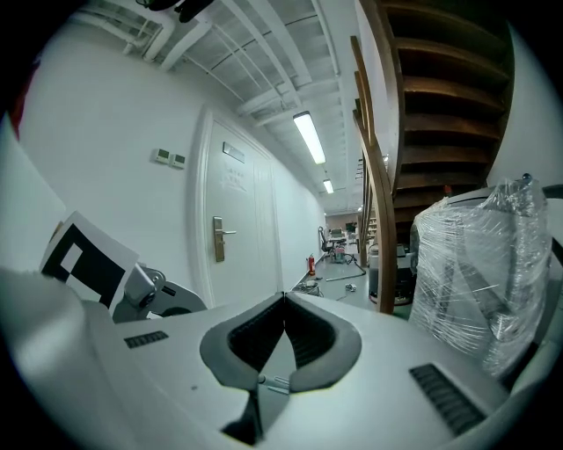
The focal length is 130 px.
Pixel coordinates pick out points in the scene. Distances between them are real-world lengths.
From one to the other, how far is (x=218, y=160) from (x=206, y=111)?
474 millimetres

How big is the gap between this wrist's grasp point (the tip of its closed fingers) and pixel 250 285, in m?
1.257

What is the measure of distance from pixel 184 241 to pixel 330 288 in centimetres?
218.5

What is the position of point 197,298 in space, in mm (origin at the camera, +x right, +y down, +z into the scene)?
(-104, 88, 133)

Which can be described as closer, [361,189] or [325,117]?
[325,117]

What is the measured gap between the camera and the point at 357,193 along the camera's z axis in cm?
390.2

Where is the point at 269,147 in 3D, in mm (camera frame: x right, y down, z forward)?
(-207, -1162, 1799)

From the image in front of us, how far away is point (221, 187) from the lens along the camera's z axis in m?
1.023

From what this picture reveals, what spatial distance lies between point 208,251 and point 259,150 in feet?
4.423

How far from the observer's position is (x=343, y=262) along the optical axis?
362.4 cm

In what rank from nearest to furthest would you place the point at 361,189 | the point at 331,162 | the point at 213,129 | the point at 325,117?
the point at 213,129 → the point at 325,117 → the point at 331,162 → the point at 361,189

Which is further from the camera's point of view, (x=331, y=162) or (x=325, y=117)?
(x=331, y=162)

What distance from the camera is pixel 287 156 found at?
2.361 m

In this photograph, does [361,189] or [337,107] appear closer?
[337,107]

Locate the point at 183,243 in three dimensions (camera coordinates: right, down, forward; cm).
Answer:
(-62.7, 11.0, 71.5)

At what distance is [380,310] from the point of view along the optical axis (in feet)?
3.465

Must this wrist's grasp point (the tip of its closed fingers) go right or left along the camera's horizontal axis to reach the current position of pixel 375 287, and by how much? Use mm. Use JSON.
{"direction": "right", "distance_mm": 1157}

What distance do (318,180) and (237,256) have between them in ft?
11.583

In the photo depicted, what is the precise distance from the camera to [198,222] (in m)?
0.803

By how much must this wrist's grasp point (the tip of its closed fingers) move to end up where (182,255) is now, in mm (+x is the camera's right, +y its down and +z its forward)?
(-618, 132, 592)

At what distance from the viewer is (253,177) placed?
1.420 m

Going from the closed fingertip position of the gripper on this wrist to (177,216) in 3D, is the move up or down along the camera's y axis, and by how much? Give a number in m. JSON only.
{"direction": "up", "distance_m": 0.108}

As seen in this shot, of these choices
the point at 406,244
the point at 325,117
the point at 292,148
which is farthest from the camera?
the point at 292,148

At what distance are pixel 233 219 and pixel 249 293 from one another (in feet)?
2.368

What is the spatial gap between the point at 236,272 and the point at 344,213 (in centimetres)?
394.5

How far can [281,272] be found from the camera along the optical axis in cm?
170.3

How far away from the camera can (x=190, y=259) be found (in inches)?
29.29
